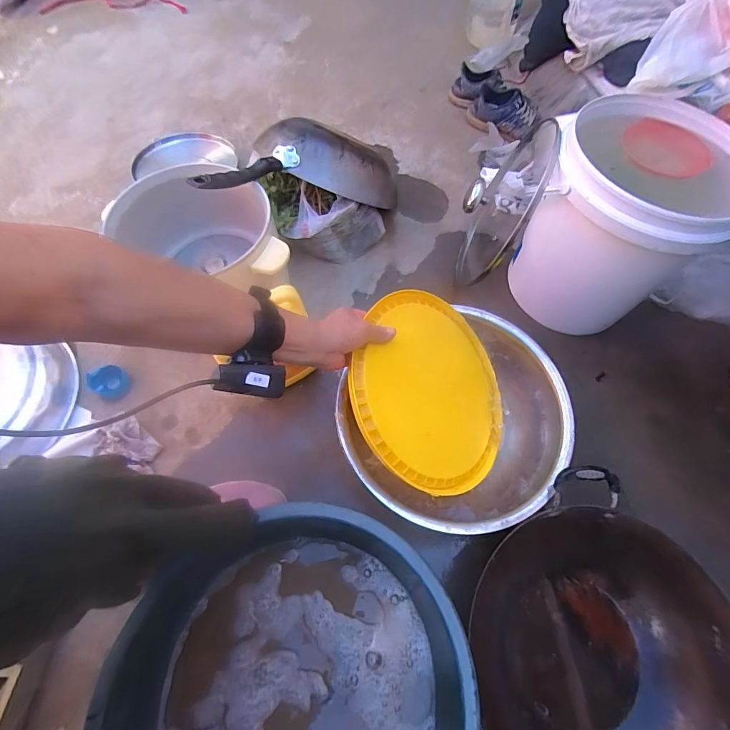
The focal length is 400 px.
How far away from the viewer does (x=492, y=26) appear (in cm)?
121.5

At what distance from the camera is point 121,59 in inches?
47.32

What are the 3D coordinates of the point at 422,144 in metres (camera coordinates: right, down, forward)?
(0.159, -0.598, 1.055)

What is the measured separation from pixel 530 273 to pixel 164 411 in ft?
2.412

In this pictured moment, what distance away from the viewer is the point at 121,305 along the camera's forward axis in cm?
31.4

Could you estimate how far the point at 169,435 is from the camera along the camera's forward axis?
28.53 inches

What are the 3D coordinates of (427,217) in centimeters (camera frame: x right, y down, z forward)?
(15.4, -36.1, 95.5)

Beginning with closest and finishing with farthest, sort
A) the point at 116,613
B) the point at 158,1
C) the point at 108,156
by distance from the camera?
the point at 116,613 → the point at 108,156 → the point at 158,1

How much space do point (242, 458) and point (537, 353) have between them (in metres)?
0.529

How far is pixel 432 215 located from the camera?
3.141 feet

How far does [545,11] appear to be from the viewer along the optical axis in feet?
3.407

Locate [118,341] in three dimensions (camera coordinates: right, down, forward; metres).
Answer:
(-0.205, -0.021, 0.349)

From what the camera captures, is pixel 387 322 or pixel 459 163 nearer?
pixel 387 322

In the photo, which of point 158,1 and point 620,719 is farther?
point 158,1

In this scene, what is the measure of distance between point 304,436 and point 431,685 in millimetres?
383

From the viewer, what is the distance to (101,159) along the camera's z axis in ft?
3.367

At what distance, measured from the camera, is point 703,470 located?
69.3 centimetres

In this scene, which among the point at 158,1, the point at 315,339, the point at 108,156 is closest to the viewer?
the point at 315,339

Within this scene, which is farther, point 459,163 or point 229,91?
point 229,91

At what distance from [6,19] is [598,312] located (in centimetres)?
187.2

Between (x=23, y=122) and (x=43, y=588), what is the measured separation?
1367mm

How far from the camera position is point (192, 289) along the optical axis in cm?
35.1

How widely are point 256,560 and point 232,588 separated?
44mm
